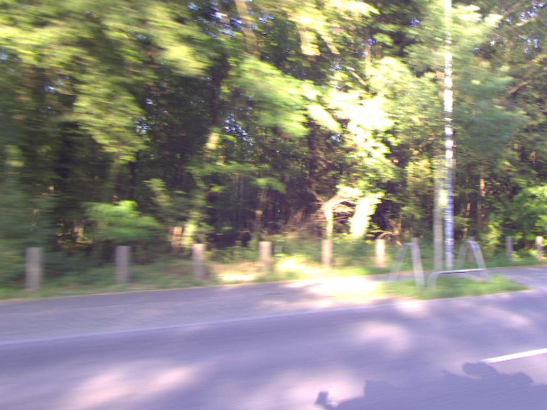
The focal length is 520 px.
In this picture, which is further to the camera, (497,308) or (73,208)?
(73,208)

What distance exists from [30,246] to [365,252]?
867 centimetres

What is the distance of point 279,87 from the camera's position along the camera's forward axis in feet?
38.5

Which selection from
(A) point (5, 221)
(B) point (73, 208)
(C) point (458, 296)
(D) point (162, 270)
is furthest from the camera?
(B) point (73, 208)

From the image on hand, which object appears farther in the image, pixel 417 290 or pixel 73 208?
pixel 73 208

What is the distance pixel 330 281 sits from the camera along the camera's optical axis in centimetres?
1078

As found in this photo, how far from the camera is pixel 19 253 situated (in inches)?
430

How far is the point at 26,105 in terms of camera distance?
12.5 meters

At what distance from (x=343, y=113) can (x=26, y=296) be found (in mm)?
8161

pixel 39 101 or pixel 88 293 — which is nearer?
pixel 88 293

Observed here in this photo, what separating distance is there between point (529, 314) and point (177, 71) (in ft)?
20.5

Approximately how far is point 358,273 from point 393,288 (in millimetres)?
3462

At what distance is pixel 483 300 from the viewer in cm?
836

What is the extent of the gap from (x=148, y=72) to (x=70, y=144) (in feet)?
19.2

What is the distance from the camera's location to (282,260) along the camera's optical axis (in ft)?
45.4

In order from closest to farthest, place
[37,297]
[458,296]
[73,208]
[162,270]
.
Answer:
[458,296], [37,297], [162,270], [73,208]

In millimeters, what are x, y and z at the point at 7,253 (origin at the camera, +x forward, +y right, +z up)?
(11237, -5362, -958)

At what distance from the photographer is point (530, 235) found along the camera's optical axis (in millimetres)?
17935

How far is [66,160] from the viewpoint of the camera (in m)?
16.0

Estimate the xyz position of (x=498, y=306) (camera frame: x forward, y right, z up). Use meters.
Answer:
(7.77, 3.46, -1.51)

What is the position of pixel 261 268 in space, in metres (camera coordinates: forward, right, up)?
(12.29, -0.25, -1.41)

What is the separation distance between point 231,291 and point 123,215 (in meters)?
4.13

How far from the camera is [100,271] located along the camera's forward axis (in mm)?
11821
